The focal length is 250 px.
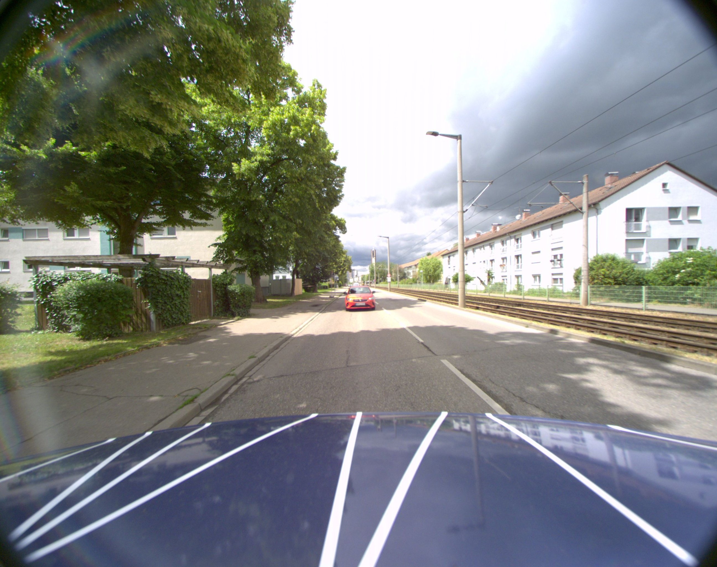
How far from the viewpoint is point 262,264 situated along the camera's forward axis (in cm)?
1540

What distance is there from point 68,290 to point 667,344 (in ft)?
51.0

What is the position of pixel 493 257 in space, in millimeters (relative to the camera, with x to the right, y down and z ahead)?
(21682, -4587, 40814)

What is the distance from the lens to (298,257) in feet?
77.3

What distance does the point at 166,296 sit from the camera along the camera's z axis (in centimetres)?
780

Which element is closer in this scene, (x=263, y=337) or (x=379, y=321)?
(x=263, y=337)

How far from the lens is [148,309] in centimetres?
749

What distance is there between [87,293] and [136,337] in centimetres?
181

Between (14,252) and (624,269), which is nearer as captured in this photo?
(624,269)

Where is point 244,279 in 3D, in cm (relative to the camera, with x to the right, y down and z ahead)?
(-1094, -62, 2398)

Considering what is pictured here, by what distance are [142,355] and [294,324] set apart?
5.45m

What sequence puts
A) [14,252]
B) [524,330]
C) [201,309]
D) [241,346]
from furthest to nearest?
1. [14,252]
2. [201,309]
3. [524,330]
4. [241,346]

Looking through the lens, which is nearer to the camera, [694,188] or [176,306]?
[176,306]

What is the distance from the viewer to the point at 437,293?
1404 inches

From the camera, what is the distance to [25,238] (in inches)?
829

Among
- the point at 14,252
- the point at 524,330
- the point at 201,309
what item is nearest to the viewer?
the point at 524,330

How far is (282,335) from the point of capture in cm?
848

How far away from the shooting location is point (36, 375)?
4.36 metres

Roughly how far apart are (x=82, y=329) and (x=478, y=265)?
49645mm

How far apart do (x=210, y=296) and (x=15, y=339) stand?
5.08 m

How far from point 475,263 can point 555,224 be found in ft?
66.5

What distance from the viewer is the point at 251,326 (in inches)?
392

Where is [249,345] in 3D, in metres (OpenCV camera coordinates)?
(-2.99, 1.61, 6.83)
